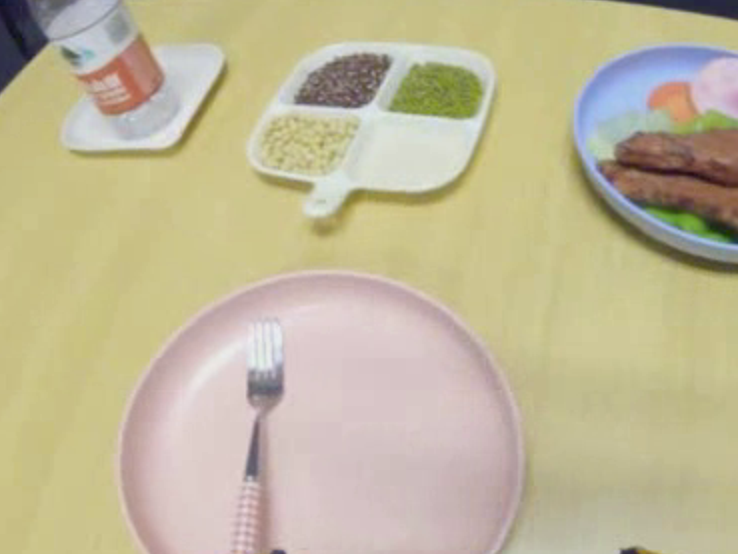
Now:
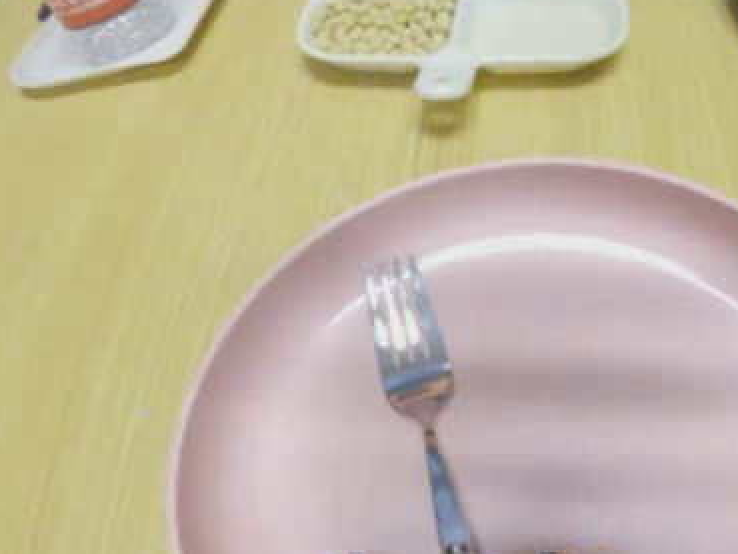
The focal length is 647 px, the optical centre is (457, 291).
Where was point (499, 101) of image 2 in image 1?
[367, 211]
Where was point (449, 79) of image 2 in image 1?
[326, 200]
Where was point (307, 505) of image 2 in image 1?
[187, 447]
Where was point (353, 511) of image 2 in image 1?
[208, 453]
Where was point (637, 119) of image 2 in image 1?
[453, 236]
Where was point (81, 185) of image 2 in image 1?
[100, 235]
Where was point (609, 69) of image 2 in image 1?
[449, 193]
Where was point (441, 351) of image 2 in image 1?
[280, 382]
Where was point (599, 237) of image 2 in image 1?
[377, 321]
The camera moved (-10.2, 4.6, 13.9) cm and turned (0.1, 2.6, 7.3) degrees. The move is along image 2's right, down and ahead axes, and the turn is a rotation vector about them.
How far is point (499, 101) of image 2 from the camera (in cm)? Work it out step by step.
Match in image 1: (367, 211)
Lens distortion: too large to triangulate
Depth by eye ≈ 26.6 cm
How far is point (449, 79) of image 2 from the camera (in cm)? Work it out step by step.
Match in image 1: (326, 200)
Lens distortion: too large to triangulate
Depth by eye ≈ 24.7 cm
